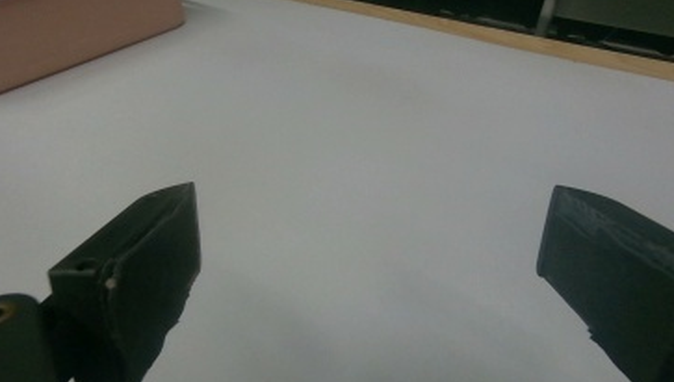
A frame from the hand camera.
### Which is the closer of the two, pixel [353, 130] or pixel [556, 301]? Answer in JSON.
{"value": "pixel [556, 301]"}

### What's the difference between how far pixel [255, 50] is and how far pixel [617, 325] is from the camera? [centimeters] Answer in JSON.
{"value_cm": 33.2}

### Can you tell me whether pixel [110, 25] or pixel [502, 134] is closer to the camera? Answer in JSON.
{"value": "pixel [502, 134]"}

